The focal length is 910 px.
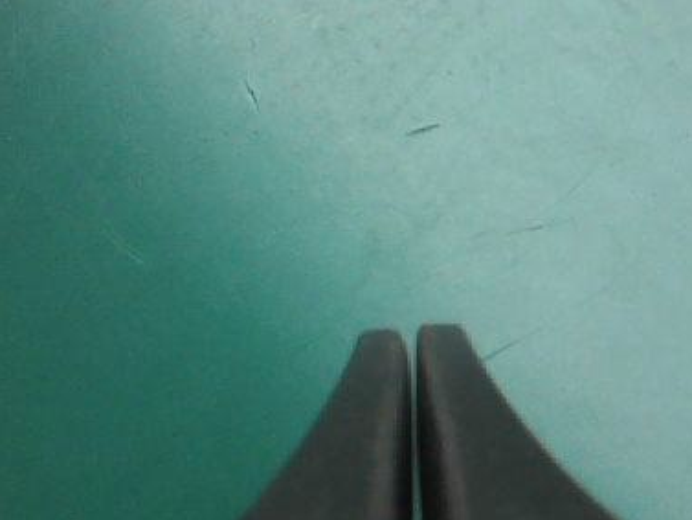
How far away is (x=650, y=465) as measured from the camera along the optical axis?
0.21 m

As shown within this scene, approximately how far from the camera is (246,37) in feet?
0.85

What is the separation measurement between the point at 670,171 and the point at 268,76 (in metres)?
0.11

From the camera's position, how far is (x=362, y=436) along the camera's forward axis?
91mm

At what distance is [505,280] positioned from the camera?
22.7 centimetres

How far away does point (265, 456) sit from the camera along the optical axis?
230 mm

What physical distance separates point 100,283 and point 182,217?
0.091ft

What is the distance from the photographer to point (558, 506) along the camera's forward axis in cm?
7.8

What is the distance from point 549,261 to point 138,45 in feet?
0.45

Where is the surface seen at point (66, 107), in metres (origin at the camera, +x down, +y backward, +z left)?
(-0.045, -0.267, 0.081)

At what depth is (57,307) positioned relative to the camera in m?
0.25

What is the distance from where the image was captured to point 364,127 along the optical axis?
0.24m

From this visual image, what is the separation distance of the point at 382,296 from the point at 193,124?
75 mm

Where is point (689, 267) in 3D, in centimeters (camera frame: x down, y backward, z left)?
(0.2, -21.8, -8.3)

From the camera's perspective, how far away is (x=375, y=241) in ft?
0.78

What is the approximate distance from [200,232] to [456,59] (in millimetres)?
84

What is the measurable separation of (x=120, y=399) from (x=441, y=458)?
16.8 cm

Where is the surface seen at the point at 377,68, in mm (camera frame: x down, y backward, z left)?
(-53, -248, -9)
